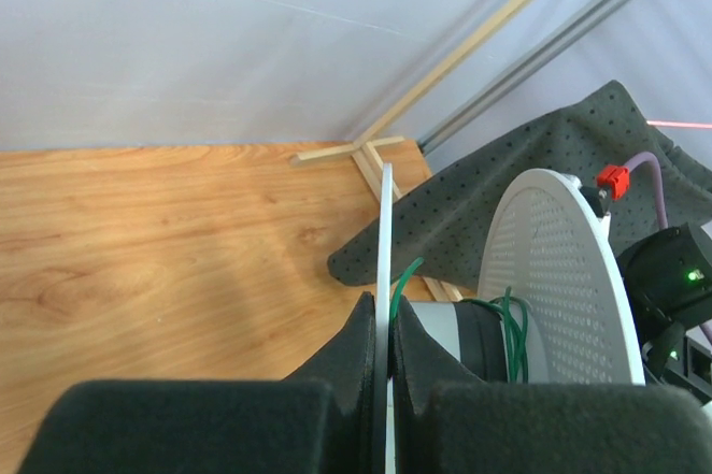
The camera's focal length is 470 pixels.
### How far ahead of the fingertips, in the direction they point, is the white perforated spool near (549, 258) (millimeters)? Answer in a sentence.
The along-axis distance from the fingertips to the white perforated spool near (549, 258) works out to 22 millimeters.

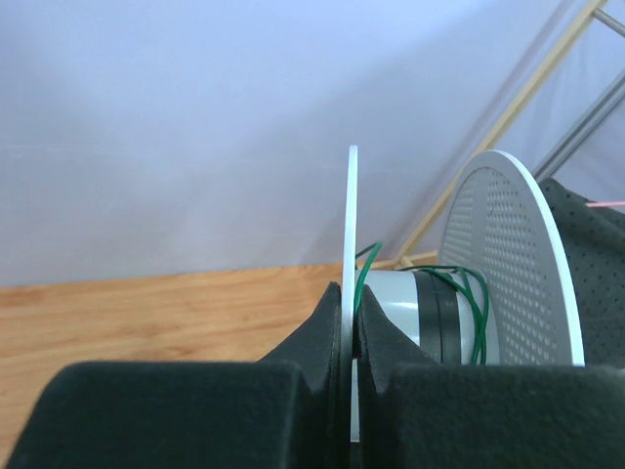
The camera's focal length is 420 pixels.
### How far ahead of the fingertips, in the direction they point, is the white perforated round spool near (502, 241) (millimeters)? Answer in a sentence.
The along-axis distance from the fingertips to the white perforated round spool near (502, 241) works out to 30 millimeters.

